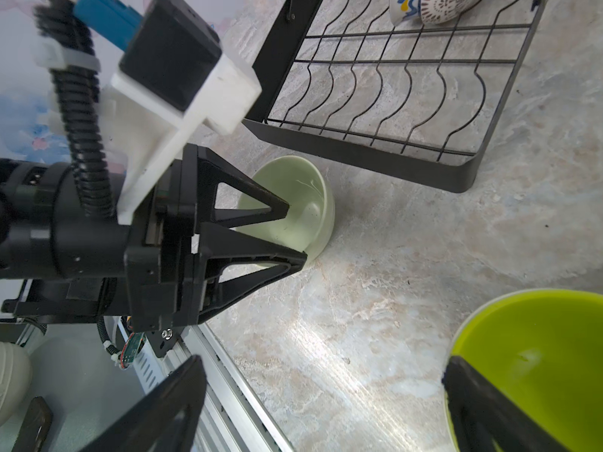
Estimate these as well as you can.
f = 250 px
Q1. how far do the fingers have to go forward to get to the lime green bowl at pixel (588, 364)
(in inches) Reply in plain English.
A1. Looking down the gripper's axis, the fingertips are behind the lime green bowl at pixel (588, 364) by 1.5in.

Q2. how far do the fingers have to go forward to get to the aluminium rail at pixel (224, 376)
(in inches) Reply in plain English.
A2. Looking down the gripper's axis, the fingertips are behind the aluminium rail at pixel (224, 376) by 5.5in.

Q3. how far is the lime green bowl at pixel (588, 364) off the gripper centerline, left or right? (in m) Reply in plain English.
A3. To be in line with the lime green bowl at pixel (588, 364), the fingertips should slide 0.153m to the right.

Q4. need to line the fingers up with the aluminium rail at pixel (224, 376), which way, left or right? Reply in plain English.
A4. To grasp the aluminium rail at pixel (224, 376), the jaws have to slide left.

